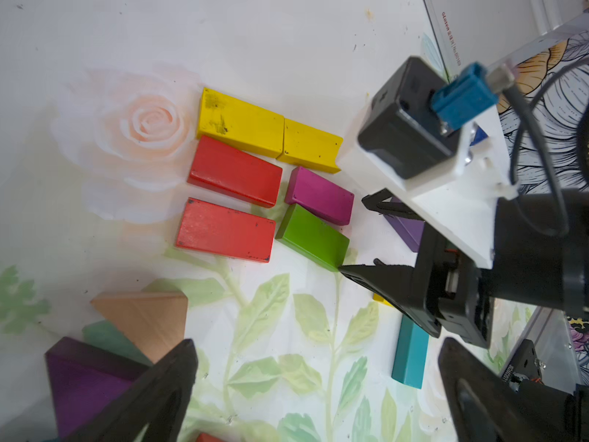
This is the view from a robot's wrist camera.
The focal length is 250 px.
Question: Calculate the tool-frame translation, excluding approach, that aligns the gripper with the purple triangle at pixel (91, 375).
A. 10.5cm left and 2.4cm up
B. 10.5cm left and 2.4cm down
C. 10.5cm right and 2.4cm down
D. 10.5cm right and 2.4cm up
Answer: B.

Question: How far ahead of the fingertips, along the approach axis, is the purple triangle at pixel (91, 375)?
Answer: 0.7cm

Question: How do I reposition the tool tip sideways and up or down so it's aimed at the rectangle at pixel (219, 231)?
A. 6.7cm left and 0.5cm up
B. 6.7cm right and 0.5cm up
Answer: A.

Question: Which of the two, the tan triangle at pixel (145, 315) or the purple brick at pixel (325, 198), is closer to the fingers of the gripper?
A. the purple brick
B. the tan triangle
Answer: B.

